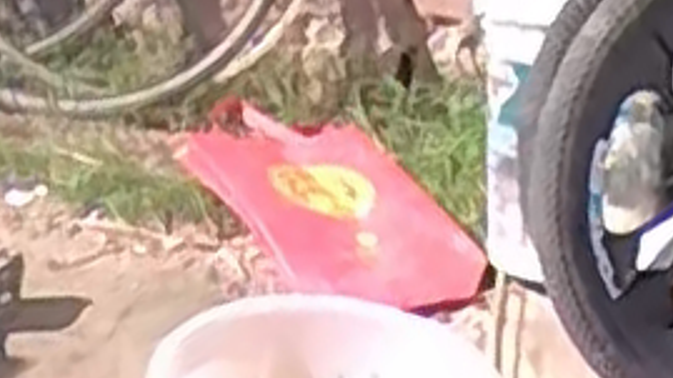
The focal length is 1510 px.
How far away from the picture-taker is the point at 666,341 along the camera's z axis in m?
1.501

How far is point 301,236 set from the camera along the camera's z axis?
171.3 centimetres

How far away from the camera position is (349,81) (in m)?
2.008

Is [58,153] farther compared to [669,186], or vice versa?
[58,153]

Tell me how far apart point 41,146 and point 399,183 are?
1.459 feet

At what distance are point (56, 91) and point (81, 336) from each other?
19.80 inches

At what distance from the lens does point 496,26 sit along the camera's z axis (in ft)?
5.370

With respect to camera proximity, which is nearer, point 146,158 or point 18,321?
point 18,321

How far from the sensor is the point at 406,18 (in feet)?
6.506

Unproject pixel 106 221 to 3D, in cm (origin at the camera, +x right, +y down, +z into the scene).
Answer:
(-26.6, 3.8, 174.0)

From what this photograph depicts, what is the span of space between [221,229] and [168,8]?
39.9 cm

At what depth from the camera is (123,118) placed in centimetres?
191.3

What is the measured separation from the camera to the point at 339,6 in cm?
197.2

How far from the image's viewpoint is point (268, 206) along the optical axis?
1753 millimetres

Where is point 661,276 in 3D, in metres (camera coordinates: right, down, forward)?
(0.327, 0.088, 1.532)

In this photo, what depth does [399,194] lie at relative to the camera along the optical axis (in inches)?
70.32

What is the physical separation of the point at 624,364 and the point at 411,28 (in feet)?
2.165

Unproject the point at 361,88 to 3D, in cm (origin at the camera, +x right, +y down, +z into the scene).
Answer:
(3.3, -13.3, 201.2)

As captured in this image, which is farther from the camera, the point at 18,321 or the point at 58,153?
the point at 58,153

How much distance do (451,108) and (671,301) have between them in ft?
1.846

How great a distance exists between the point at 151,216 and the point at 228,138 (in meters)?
0.191
